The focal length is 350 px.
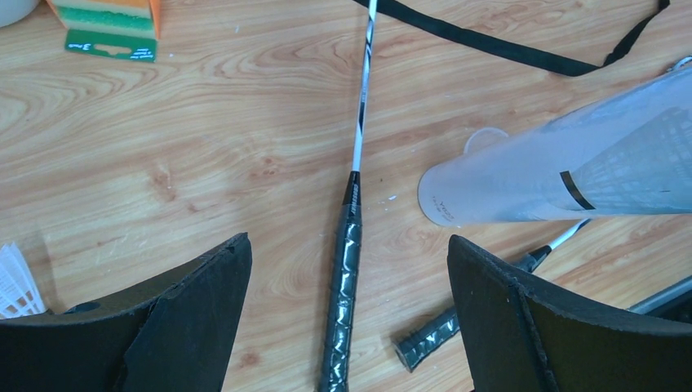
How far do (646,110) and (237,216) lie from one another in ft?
0.949

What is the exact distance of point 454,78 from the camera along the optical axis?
1.260ft

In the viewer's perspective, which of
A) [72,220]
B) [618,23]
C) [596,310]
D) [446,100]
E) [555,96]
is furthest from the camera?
[618,23]

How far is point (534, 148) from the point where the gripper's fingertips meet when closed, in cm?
14.2

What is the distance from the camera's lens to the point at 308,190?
334 mm

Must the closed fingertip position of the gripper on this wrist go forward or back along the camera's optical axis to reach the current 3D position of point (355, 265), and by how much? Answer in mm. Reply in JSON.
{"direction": "forward", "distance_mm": 165}

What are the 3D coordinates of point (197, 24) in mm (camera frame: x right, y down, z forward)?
(-143, -161, 323)

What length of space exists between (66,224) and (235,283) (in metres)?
0.247

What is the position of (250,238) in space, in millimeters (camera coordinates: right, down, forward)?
(-92, 35, 318)

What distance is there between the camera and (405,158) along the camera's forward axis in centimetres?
36.2

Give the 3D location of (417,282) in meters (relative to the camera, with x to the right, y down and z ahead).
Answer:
(0.065, 0.083, 0.353)

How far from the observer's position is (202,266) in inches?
4.06

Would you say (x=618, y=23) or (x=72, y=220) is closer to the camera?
(x=72, y=220)

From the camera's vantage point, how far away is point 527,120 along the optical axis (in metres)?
0.403

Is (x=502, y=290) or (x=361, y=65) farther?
(x=361, y=65)

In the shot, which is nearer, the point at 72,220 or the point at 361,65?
the point at 72,220

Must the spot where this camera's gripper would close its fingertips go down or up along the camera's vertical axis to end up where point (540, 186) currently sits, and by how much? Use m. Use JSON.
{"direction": "up", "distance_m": 0.025}

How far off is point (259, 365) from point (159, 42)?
0.990 feet

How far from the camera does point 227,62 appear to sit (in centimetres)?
32.7

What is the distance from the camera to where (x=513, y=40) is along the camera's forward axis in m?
0.408

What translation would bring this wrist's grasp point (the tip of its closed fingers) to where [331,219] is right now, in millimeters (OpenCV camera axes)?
(-18, 1, 188)

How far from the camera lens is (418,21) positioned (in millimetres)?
378

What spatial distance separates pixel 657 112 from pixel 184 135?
0.324 meters

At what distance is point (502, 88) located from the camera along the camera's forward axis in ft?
1.306

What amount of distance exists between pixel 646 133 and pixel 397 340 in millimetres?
264

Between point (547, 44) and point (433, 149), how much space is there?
20.7 cm

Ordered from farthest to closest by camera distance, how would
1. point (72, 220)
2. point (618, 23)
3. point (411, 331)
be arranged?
point (618, 23) → point (411, 331) → point (72, 220)
